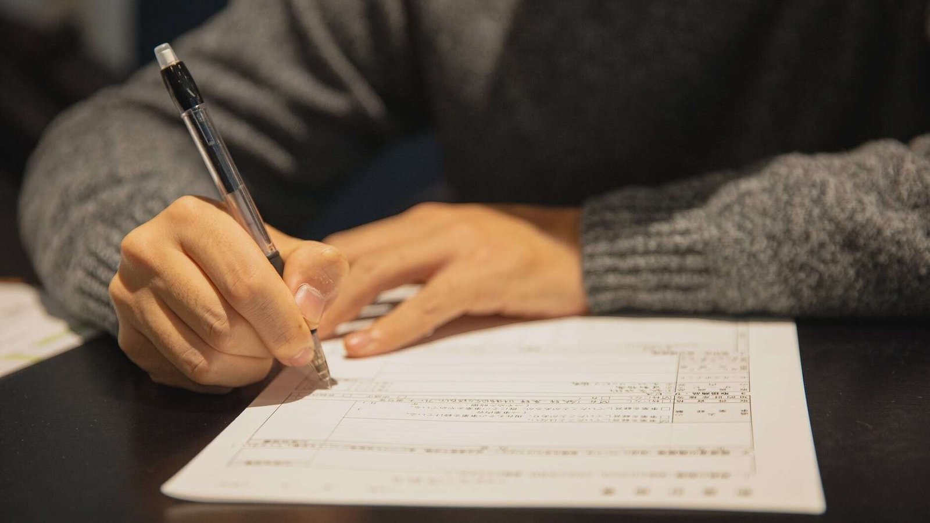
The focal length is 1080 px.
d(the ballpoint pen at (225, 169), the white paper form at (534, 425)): 14.2 cm.
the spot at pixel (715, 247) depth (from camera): 43.9 cm.
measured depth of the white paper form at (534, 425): 35.5 cm.
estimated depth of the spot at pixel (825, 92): 55.6 cm.
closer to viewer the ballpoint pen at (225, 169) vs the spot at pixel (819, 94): The ballpoint pen at (225, 169).
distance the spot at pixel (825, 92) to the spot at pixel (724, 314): 17.2 cm.
